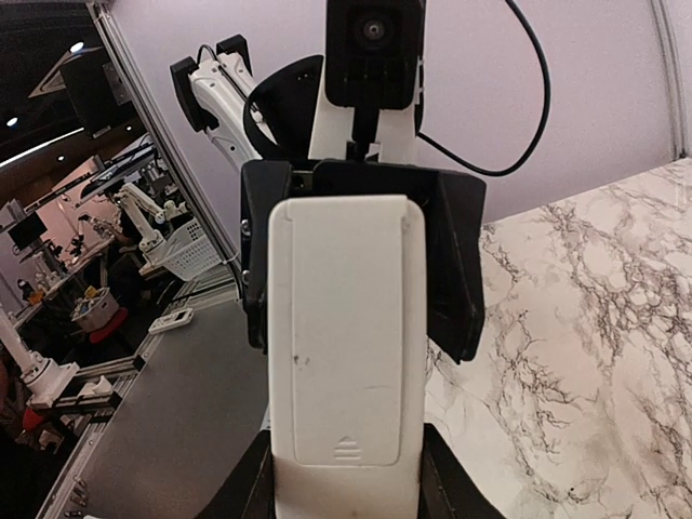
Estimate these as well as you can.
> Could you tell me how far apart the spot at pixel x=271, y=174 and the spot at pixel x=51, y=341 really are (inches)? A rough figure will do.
127 inches.
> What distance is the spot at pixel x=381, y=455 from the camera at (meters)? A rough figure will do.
0.08 meters.
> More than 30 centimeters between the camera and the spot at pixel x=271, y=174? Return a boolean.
False
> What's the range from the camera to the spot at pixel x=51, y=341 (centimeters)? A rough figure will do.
233 centimeters.
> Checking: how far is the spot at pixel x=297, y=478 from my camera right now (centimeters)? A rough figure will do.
8 centimeters.
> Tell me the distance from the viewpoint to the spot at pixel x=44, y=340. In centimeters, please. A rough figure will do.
230 centimeters.
